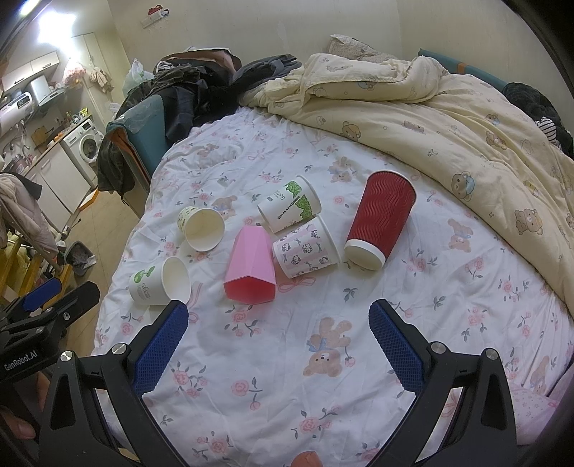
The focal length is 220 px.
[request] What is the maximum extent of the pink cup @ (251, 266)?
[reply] 10.9 cm
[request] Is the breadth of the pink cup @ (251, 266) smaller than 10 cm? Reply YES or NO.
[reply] YES
